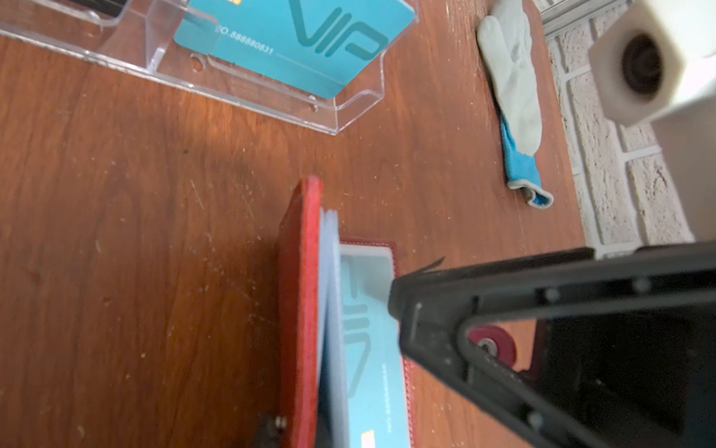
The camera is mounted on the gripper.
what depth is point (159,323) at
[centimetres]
10.8
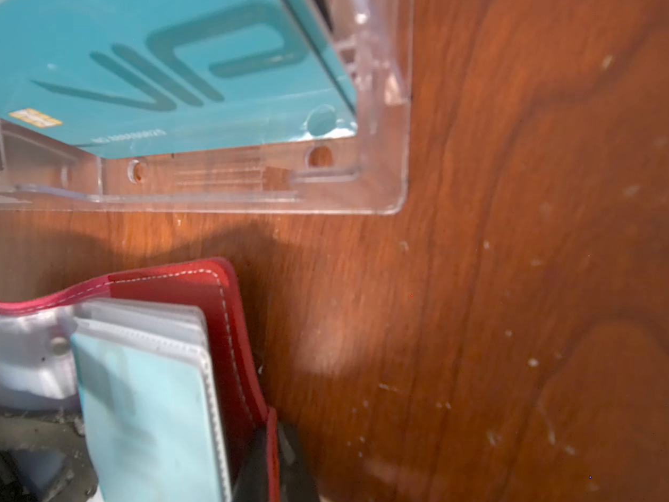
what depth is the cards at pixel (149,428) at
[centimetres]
9.0
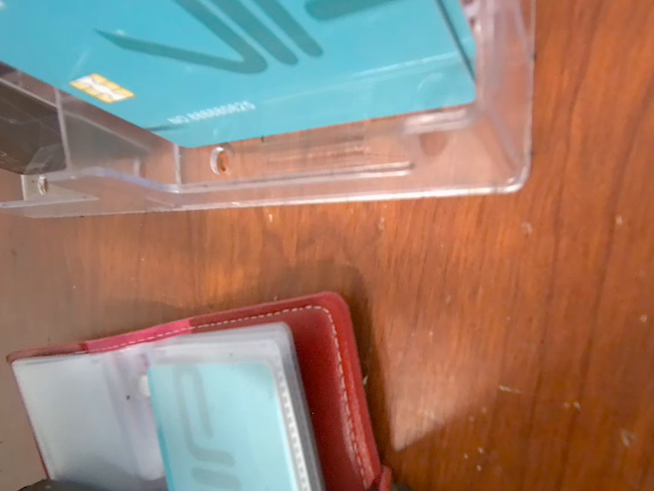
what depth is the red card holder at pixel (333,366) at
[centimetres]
9.0
